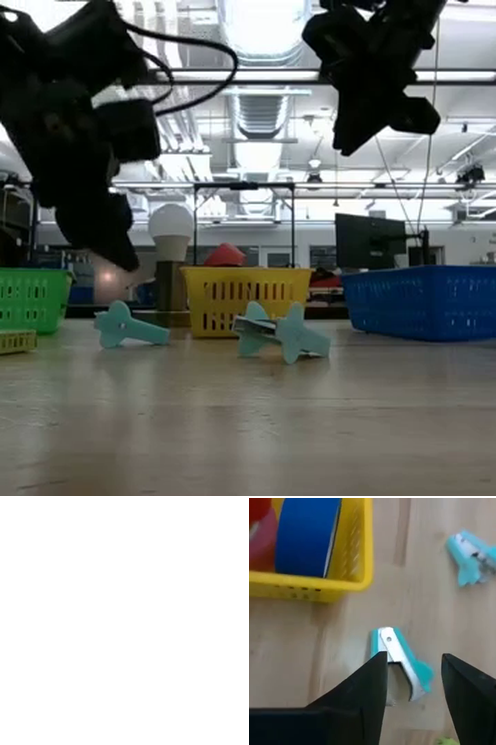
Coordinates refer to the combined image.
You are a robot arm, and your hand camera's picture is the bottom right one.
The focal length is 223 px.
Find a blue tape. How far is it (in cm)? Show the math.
Location: (307, 532)
Opposite edges: (278, 530), (333, 538)
Span in pixels = √((333 − 278)² + (538 − 530)²) = 56 px
Actual span ≈ 2.6 cm
Depth = focal length × actual span ÷ span in pixels = 223 × 2.6 ÷ 56 = 10.4 cm
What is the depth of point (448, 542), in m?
0.21
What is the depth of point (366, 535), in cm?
11.9
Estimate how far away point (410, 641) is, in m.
0.18
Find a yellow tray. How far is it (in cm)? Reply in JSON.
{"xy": [346, 583], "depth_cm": 10.9}
